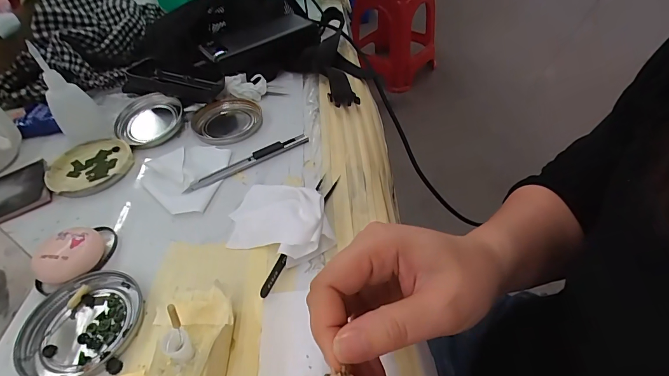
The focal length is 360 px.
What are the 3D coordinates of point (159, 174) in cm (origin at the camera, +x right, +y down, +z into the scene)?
(-17.0, -1.3, 34.9)

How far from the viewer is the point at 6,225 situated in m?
0.322

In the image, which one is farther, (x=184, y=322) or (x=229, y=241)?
(x=229, y=241)

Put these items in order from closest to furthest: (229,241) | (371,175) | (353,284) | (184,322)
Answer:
(353,284), (184,322), (229,241), (371,175)

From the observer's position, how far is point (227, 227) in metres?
0.310

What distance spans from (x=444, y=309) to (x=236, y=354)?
0.143 m

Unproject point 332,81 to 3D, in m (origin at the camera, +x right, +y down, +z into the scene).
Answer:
(-0.003, -0.121, 0.409)

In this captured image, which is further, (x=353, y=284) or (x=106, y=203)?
(x=106, y=203)

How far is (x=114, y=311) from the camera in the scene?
0.857 feet

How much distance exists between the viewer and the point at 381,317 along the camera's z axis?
0.169 m

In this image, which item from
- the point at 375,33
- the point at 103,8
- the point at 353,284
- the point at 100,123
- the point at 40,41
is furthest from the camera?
the point at 375,33

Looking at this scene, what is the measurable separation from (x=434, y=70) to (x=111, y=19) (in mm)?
1838

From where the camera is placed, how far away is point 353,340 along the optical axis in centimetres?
16.4

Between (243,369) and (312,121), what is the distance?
266mm

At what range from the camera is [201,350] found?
20.7cm

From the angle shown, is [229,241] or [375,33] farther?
[375,33]

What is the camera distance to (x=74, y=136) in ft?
1.319

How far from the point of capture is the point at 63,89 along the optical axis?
37.2 cm

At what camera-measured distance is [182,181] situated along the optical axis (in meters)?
0.347

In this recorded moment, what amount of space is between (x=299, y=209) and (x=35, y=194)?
0.263m

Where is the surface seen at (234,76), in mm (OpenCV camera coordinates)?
(-125, -140, 448)

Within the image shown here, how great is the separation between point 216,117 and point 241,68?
80mm

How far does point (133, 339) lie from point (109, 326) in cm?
2.3
